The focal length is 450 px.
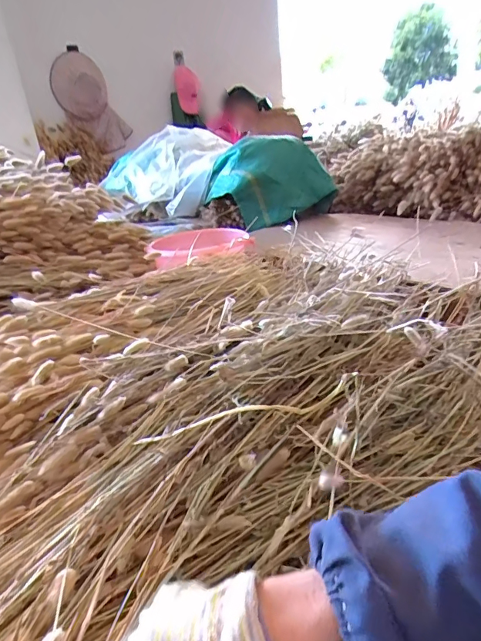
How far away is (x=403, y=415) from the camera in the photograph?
56.2 cm

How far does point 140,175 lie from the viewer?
1586 mm

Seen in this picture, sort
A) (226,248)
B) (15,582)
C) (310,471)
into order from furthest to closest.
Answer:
1. (226,248)
2. (310,471)
3. (15,582)

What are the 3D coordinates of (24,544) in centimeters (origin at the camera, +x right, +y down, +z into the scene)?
(-20.9, 21.6, 43.5)

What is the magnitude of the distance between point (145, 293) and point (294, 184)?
80.9 centimetres

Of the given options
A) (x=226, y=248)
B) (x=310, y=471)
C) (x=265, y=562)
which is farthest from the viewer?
(x=226, y=248)

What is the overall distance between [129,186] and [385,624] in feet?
5.208

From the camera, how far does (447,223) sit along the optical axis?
1274mm

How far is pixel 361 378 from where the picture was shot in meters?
0.586

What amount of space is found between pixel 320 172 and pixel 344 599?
133.2 cm

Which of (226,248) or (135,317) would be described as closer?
(135,317)

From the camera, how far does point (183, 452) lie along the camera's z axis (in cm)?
47.9

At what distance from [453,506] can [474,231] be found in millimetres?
1048

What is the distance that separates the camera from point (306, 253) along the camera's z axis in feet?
3.086

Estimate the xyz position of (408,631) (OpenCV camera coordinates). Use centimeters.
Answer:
(11.1, 20.4, 29.6)

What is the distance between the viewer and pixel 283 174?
131.9cm

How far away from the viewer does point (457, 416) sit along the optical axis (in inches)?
22.80

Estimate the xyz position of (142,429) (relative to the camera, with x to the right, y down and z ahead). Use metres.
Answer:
(-0.111, 0.123, 0.507)

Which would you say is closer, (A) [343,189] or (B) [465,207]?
(B) [465,207]

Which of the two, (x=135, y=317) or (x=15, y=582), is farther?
(x=135, y=317)

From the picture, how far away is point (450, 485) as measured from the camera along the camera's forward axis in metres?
0.345

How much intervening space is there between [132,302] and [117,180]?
114.6 cm

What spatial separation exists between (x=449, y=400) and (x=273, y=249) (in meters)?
0.483
